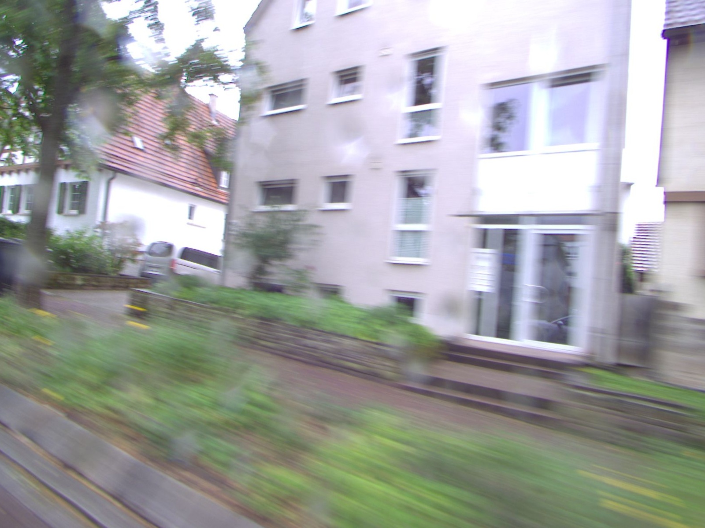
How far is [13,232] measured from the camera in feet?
50.5

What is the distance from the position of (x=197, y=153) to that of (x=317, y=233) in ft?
11.3

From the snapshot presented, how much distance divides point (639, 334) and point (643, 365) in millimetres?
514

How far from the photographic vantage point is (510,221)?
979cm

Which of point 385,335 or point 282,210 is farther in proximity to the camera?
point 282,210

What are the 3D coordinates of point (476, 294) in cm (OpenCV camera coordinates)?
(268, 64, 950)

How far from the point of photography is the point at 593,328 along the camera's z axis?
26.1ft

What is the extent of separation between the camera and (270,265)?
9814 millimetres

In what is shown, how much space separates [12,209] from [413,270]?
66.1 feet

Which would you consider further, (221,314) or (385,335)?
(221,314)

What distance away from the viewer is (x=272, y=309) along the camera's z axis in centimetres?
769

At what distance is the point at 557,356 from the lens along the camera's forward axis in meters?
7.97

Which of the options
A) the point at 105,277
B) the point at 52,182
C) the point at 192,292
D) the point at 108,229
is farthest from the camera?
the point at 108,229

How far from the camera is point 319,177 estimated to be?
11412 mm

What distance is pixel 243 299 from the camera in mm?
8138

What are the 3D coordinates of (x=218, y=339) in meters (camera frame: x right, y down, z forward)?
(-2.51, 1.36, 8.02)

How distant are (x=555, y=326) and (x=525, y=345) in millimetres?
5517

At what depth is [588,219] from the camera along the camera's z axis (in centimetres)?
812

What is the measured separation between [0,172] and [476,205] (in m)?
23.0

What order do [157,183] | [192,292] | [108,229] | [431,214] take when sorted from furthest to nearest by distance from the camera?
[157,183] > [108,229] > [431,214] > [192,292]

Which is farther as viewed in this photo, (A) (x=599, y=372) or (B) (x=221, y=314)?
(B) (x=221, y=314)

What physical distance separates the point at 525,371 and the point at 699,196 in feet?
13.7

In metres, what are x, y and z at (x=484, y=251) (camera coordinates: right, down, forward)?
(2.74, -0.24, 9.16)
